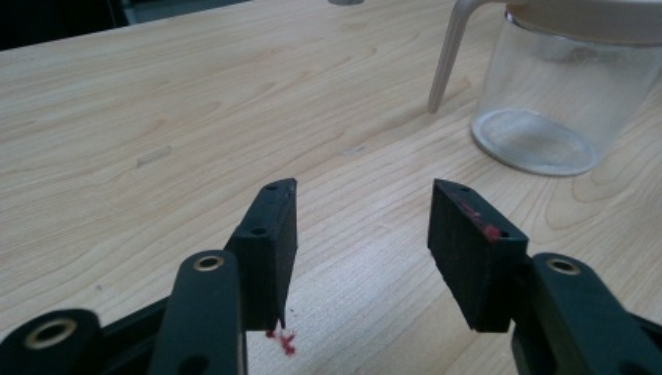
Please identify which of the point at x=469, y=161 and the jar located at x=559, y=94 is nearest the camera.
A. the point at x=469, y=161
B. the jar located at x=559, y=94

B.

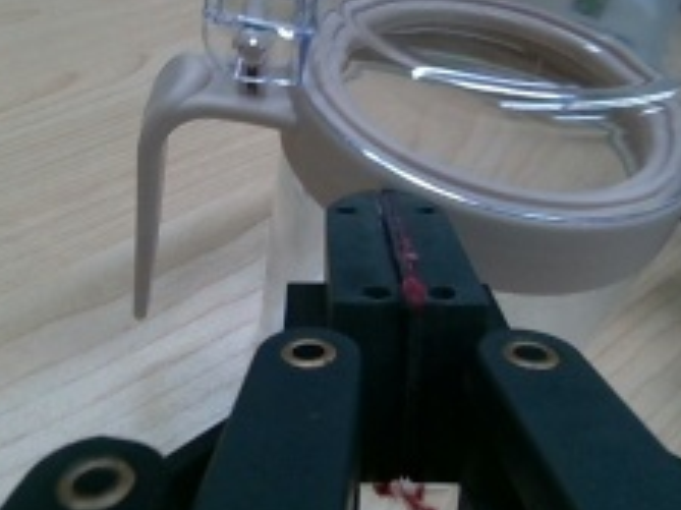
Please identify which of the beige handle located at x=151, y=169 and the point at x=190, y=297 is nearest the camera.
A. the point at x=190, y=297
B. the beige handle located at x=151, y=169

B.

